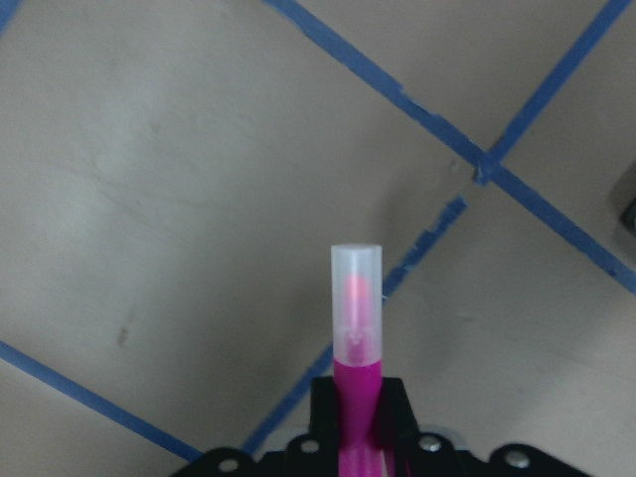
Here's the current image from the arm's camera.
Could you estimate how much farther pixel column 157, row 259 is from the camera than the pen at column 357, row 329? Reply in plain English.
104mm farther.
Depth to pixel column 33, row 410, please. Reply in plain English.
Estimated at 261mm.
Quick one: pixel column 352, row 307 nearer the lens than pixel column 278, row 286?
yes
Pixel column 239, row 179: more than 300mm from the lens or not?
no
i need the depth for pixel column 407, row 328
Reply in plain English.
About 260mm from the camera.
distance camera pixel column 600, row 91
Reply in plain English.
The camera is 232mm from pixel column 600, row 91.
